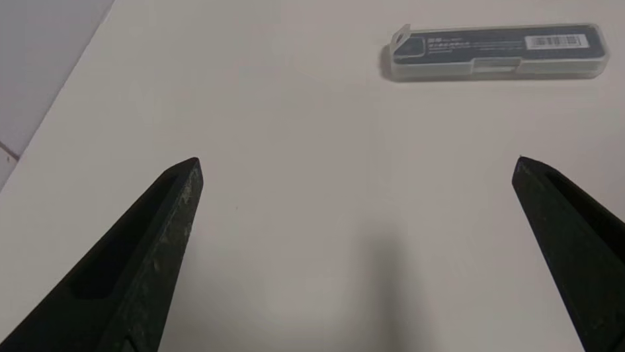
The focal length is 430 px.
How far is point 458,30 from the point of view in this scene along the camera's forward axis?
265mm

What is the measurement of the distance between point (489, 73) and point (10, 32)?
1.019ft

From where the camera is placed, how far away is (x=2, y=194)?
0.272 m

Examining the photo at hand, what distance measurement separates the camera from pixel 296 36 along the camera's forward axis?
31.7 centimetres

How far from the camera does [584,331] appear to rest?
0.288ft

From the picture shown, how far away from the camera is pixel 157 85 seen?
1.017ft

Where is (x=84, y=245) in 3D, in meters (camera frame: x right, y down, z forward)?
(-0.127, 0.039, 0.240)

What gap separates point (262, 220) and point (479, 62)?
0.158 meters

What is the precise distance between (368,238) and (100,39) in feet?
0.956

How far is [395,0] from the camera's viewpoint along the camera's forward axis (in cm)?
32.3

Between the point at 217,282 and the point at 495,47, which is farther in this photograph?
the point at 495,47

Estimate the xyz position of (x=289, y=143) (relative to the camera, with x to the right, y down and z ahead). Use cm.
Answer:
(-1.4, -1.9, 25.8)

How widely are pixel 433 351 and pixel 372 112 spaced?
0.141 meters

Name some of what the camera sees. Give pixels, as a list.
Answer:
- clear pencil case (499, 51)

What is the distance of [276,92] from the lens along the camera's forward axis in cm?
28.5

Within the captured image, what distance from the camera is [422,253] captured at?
0.670 feet

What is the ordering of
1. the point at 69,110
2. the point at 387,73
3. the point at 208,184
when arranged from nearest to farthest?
the point at 208,184 < the point at 387,73 < the point at 69,110

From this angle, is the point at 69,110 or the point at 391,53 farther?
the point at 69,110
